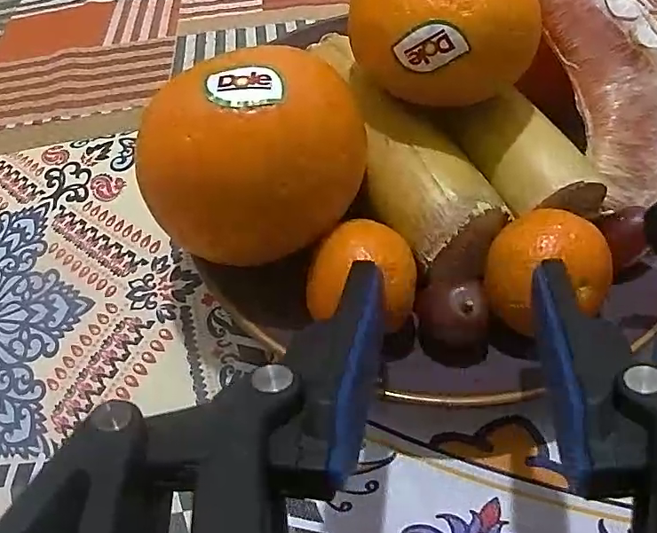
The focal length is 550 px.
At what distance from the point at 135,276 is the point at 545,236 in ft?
0.47

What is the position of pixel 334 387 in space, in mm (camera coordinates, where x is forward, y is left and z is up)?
(89, 0, -20)

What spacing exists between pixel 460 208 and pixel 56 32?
683 mm

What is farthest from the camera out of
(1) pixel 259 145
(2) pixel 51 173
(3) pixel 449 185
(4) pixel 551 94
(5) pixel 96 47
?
(5) pixel 96 47

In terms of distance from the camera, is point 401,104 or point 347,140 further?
point 401,104

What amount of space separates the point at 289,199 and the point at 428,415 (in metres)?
0.08

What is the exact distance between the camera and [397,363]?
0.496 ft

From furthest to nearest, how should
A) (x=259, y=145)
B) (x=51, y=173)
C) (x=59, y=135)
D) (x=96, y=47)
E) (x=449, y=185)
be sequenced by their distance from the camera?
(x=96, y=47)
(x=59, y=135)
(x=51, y=173)
(x=449, y=185)
(x=259, y=145)

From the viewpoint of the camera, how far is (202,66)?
135 millimetres

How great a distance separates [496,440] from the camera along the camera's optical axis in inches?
5.99

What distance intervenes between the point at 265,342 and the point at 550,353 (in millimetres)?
80

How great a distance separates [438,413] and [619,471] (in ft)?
0.31

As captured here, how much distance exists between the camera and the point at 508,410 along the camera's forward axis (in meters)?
0.16

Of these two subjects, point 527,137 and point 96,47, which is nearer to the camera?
point 527,137

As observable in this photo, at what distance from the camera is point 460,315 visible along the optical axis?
0.14m

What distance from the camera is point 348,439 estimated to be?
0.09 meters

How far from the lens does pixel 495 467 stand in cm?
14.8

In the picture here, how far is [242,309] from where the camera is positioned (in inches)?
6.12

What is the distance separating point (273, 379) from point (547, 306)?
0.175ft

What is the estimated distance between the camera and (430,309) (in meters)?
0.15

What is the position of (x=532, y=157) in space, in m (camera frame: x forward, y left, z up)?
(0.161, -0.064, 0.034)

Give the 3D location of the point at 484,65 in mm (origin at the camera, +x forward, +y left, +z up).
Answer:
(142, -43, 57)

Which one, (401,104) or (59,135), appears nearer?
(401,104)
